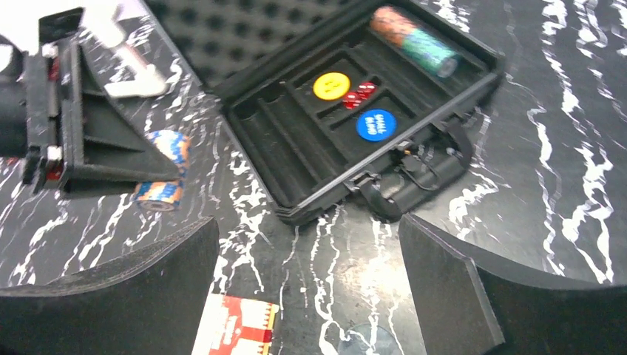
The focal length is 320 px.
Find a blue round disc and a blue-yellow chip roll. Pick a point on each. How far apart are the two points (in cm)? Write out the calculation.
Blue round disc: at (377, 121), depth ≈ 41.7 cm
Blue-yellow chip roll: at (157, 195), depth ≈ 26.7 cm
Gap across the image ≈ 23.1 cm
Depth gap = 41.7 - 26.7 = 15.0 cm
Distance = √(gap across the image² + depth gap²) = √(23.1² + 15.0²) = 27.5 cm
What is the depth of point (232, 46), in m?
0.45
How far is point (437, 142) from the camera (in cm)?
39.7
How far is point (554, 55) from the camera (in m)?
0.41
